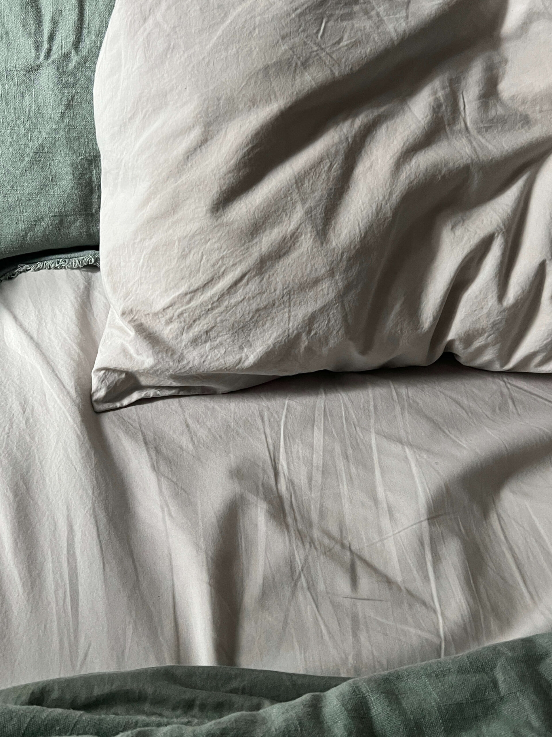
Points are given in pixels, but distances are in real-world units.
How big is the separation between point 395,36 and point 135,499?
0.44 meters

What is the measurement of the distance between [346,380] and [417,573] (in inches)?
8.1

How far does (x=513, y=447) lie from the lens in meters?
0.54

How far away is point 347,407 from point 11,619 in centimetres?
33

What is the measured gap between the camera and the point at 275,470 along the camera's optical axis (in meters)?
0.54

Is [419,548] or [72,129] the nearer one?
[419,548]

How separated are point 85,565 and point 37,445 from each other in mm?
123

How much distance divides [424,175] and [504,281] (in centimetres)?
12

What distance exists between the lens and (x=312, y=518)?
0.51 meters

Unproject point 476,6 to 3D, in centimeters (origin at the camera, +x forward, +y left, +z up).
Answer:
(52, -17, 31)

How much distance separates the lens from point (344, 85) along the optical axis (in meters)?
0.50

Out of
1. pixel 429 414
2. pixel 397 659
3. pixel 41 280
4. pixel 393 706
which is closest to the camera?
pixel 393 706

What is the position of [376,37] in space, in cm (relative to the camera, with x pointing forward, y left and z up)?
(50, -8, 27)

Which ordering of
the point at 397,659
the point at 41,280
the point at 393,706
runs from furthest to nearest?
the point at 41,280, the point at 397,659, the point at 393,706

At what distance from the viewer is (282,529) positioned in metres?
0.50

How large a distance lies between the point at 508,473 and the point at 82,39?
0.63 meters

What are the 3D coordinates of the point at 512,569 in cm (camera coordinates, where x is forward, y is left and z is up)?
(49, -19, -16)

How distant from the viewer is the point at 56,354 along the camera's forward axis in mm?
607

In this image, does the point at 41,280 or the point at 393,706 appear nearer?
the point at 393,706

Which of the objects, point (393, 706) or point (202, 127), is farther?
point (202, 127)

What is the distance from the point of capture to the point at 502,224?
0.52 meters

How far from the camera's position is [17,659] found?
433mm

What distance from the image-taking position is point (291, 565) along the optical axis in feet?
1.58
